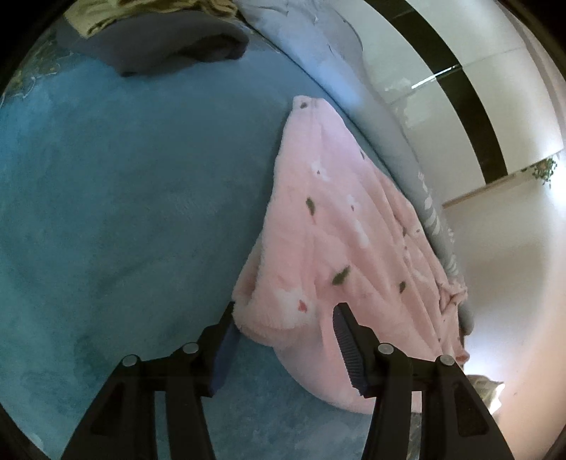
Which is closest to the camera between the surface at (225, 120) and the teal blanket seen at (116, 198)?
the teal blanket seen at (116, 198)
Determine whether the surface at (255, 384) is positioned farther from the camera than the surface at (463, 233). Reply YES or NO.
NO
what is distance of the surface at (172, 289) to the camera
0.102 metres
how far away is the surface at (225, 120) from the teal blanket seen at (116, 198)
0.122 metres
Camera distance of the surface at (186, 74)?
0.150 metres
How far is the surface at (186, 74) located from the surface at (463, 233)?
3.310 metres
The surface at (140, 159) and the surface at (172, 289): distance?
0.082 metres
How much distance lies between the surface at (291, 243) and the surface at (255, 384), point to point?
0.090 metres
